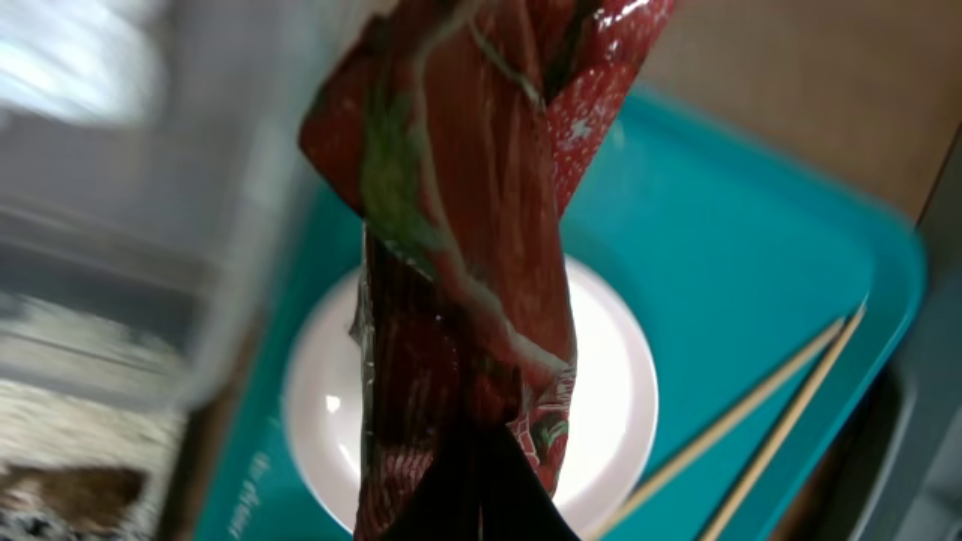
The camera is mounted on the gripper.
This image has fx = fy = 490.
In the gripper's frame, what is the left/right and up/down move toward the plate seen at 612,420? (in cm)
7.1 right, then 11.6 down
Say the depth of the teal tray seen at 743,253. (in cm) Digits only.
25.4
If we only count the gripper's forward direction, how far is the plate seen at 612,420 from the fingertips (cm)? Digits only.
13.2
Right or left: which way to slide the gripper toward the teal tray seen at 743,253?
right
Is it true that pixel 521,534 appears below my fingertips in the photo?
yes
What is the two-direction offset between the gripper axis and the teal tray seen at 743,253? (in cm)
13.6 right, then 3.1 down
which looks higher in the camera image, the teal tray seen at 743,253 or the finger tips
the teal tray seen at 743,253
